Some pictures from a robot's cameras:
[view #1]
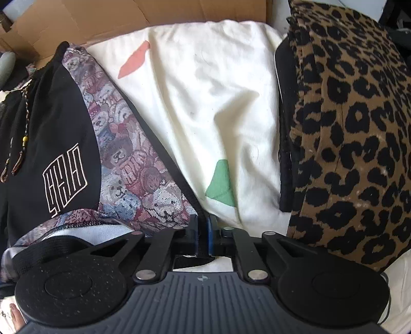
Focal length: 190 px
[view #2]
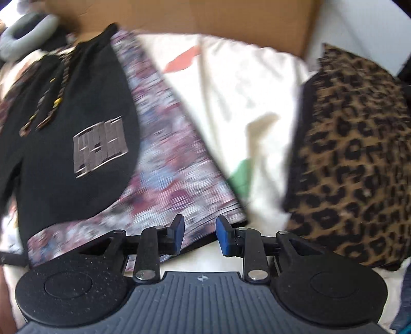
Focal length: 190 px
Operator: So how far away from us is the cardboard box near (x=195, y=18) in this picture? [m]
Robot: 0.309
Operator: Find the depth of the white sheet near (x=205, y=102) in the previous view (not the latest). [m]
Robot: 0.198
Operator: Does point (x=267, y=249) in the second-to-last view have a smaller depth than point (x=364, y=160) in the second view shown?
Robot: yes
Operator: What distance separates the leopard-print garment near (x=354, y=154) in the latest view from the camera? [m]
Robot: 0.148
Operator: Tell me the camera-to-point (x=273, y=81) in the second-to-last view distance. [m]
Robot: 0.184
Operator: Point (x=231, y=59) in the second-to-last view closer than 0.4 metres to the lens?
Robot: yes
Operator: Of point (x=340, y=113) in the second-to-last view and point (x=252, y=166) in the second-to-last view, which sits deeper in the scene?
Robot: point (x=252, y=166) in the second-to-last view
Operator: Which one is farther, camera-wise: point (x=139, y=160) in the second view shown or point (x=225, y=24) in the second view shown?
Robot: point (x=225, y=24) in the second view shown
